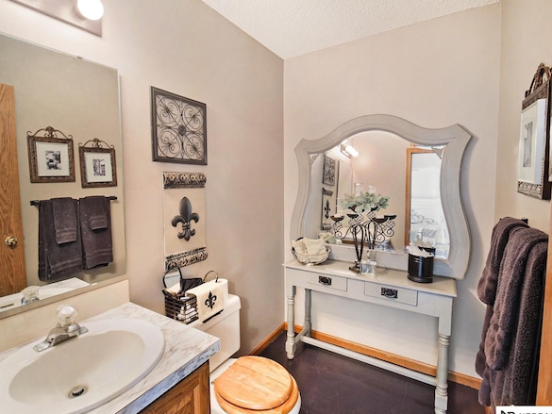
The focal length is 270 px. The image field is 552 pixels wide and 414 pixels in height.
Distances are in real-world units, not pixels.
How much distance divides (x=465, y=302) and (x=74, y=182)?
8.07ft

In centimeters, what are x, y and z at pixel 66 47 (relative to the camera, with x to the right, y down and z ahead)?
(-88, -67, 111)

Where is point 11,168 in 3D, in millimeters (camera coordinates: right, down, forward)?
(-970, -144, 978)

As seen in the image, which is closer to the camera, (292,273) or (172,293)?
(172,293)

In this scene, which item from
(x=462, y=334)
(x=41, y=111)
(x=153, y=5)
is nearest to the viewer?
(x=41, y=111)

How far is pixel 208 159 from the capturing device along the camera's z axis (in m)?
1.79

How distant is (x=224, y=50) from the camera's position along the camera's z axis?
6.13 feet

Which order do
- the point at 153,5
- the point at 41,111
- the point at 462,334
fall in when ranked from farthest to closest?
the point at 462,334, the point at 153,5, the point at 41,111

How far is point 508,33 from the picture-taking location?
1544 mm

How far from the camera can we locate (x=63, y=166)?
1.12 metres

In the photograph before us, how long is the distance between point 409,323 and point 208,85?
2.29m

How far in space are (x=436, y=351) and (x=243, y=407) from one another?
160 cm

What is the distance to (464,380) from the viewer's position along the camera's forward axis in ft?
6.59

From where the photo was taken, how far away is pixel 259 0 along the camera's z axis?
168cm

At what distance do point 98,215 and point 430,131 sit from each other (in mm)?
2093

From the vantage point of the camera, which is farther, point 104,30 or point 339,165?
point 339,165

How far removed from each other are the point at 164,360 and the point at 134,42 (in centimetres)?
145

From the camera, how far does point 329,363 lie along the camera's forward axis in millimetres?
2238

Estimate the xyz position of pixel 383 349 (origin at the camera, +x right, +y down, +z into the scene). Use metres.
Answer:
(0.87, 1.15, 2.27)

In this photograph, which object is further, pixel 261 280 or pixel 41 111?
pixel 261 280

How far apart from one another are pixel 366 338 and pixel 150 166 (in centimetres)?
213

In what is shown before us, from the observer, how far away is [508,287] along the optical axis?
0.83 meters

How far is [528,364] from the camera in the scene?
0.74 m
